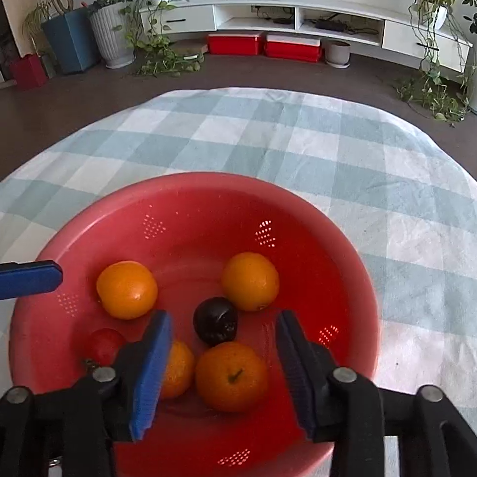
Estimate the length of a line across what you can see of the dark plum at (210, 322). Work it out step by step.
True size ≈ 2.7 cm
Opposite edges: (194, 328), (237, 314)
Size in pixels = √((237 − 194)² + (328 − 314)²) = 45 px
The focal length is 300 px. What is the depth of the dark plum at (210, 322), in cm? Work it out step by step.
Depth = focal length × true size / size in pixels = 300 × 2.7 / 45 = 18.0 cm
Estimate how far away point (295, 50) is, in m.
1.596
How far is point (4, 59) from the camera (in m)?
2.115
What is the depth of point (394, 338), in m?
0.174
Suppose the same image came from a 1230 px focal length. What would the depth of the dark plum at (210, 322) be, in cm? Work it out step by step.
Depth = focal length × true size / size in pixels = 1230 × 2.7 / 45 = 73.8 cm
